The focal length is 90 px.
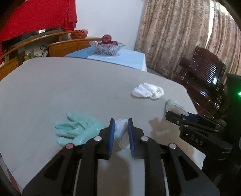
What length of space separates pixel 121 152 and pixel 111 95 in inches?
6.52

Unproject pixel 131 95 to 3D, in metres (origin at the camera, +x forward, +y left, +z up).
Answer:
(0.283, -0.030, 0.010)

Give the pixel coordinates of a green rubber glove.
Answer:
(75, 129)

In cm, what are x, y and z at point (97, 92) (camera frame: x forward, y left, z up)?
(27.0, 7.2, 2.0)

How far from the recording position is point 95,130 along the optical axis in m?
0.15

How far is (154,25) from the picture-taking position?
1.54m

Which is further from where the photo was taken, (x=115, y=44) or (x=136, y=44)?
(x=136, y=44)

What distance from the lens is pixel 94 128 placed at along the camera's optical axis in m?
0.15

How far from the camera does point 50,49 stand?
749 mm

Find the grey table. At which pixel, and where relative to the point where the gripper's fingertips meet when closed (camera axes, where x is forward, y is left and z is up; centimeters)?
(67,90), offset (12.5, 16.8, 6.2)

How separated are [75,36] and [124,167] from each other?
1.43m

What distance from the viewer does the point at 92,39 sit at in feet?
3.57

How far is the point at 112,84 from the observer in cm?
31.8

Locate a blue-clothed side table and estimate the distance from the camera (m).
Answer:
(120,59), 0.572 m

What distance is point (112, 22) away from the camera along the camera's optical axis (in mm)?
1437

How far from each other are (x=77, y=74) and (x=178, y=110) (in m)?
0.37

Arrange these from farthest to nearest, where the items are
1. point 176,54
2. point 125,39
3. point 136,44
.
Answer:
point 136,44 → point 125,39 → point 176,54

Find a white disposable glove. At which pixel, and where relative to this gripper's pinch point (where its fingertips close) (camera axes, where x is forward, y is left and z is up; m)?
(122, 132), offset (-0.014, -0.002, -0.010)

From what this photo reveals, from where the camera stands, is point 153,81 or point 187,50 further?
point 187,50

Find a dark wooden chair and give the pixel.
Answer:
(203,78)

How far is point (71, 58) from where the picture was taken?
48.6 centimetres

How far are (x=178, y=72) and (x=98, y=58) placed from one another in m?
1.78
